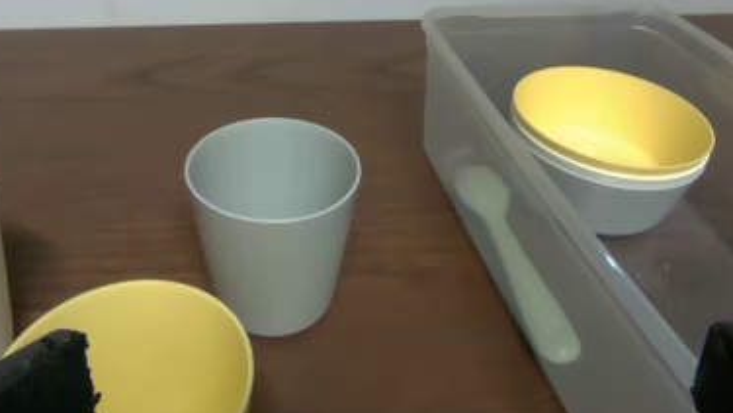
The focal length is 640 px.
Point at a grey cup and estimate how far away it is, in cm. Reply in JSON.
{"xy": [272, 222], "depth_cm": 25.2}
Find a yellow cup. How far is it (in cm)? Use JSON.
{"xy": [143, 378], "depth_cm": 23.4}
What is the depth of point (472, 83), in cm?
33.1
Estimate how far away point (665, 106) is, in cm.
39.6
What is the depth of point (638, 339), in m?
0.202
